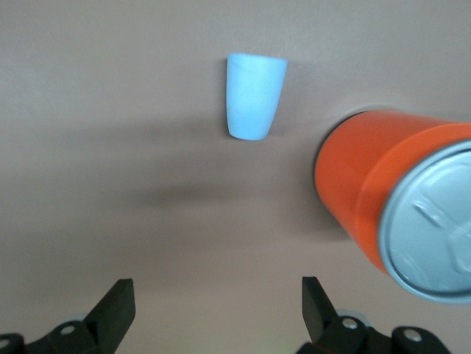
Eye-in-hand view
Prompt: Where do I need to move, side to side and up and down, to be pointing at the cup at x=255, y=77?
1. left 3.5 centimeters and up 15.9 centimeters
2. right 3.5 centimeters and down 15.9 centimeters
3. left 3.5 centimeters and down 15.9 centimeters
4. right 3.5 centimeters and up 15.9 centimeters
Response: 4. right 3.5 centimeters and up 15.9 centimeters

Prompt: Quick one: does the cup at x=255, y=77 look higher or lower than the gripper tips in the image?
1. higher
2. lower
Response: 1. higher

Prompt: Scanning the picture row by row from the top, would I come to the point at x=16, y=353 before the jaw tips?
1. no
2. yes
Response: 1. no

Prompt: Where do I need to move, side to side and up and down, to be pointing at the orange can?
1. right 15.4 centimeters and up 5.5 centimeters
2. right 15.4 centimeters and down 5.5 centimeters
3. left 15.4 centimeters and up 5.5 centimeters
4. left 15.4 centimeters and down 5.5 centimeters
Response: 1. right 15.4 centimeters and up 5.5 centimeters

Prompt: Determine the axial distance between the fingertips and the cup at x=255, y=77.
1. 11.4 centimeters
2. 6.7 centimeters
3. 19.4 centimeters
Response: 3. 19.4 centimeters

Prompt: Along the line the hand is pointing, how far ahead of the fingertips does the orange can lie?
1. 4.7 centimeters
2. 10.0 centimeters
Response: 2. 10.0 centimeters

